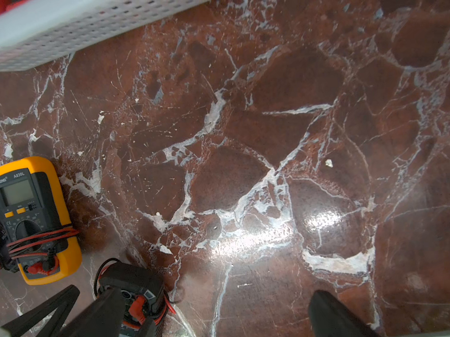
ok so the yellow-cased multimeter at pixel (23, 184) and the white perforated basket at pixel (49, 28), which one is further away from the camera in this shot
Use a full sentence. Ranking the yellow-cased multimeter at pixel (23, 184) and the white perforated basket at pixel (49, 28) by depth, the farther comes out as the yellow-cased multimeter.
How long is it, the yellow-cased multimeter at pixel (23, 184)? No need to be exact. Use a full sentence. Measured along its longest side, the yellow-cased multimeter at pixel (23, 184) is about 14 cm.
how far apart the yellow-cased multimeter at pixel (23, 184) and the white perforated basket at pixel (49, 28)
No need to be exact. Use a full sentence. The 3D distance between the yellow-cased multimeter at pixel (23, 184) and the white perforated basket at pixel (49, 28) comes to 20 cm.
